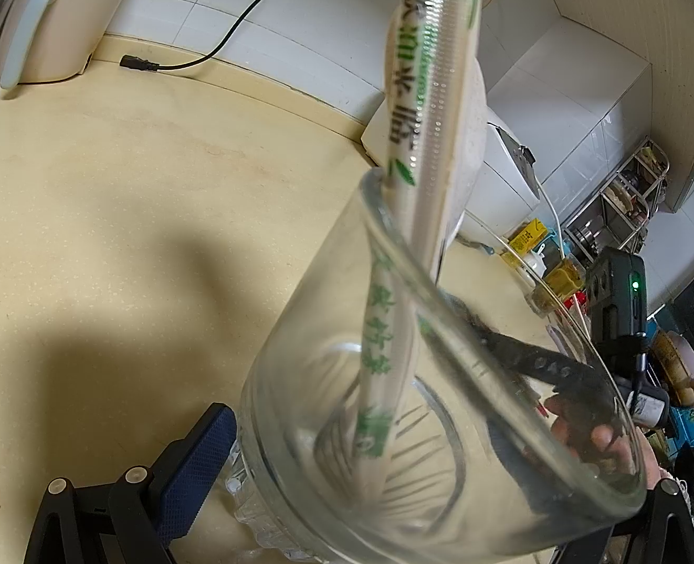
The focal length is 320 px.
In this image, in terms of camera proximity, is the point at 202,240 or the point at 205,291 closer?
the point at 205,291

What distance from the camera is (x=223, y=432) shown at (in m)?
0.102

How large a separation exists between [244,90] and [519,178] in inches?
18.21

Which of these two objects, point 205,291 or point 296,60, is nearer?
point 205,291

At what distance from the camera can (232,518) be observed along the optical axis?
91 mm

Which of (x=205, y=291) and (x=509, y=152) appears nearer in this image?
(x=205, y=291)

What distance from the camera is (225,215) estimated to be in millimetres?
219

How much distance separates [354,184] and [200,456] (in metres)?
0.398

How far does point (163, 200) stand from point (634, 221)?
3.513 ft

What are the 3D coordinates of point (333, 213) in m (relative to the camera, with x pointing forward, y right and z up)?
(0.321, -0.014, 0.069)

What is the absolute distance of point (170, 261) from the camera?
16.0 centimetres

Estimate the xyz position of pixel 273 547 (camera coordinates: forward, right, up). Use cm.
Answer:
(8.8, -2.9, -9.7)

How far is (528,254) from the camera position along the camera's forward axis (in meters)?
0.709

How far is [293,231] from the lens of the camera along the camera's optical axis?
0.253 m

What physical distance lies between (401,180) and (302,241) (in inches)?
7.92

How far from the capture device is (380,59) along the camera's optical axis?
0.528 meters

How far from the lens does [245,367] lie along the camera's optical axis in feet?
0.470

